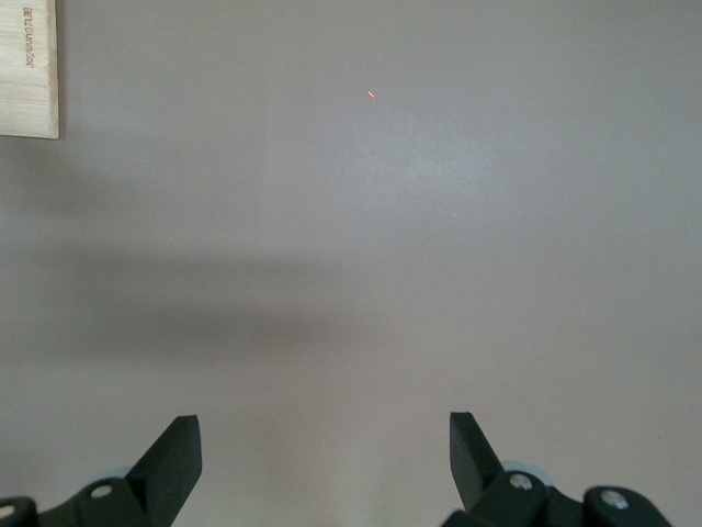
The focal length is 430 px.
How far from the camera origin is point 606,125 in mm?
562

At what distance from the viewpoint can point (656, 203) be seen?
0.577 meters

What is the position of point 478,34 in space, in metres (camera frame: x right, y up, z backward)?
(0.162, 0.299, -0.546)

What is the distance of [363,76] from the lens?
0.554 meters

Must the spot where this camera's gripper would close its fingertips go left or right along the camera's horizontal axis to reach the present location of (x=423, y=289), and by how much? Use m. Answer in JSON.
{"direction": "right", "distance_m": 0.109}

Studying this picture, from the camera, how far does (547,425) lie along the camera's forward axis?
2.049ft

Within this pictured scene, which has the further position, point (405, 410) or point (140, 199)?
point (405, 410)

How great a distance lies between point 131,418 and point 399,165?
535 mm

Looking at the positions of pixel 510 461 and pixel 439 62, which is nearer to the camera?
pixel 439 62

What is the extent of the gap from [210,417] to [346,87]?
0.505 metres

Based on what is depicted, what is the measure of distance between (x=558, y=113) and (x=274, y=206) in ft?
1.312

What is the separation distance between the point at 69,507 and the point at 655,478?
2.600 ft

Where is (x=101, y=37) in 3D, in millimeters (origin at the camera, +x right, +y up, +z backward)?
(-327, 295, -545)

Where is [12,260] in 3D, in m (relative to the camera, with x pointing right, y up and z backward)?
(-0.477, 0.006, -0.587)

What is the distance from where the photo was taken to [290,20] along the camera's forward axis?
544mm

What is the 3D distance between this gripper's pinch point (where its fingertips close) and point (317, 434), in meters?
0.503

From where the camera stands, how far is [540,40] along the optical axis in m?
0.547

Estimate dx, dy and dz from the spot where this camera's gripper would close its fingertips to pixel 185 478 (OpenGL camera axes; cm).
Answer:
(-4.5, -1.1, 2.4)

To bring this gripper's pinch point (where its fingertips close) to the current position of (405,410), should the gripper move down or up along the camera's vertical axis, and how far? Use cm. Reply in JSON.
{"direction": "down", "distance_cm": 15.2}

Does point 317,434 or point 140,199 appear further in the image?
point 317,434

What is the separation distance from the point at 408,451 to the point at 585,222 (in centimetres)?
41.5

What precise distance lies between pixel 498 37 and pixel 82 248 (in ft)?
2.061

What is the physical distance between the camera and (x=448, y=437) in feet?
2.059

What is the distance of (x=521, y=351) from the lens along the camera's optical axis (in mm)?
608

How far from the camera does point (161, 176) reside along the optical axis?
0.572 m
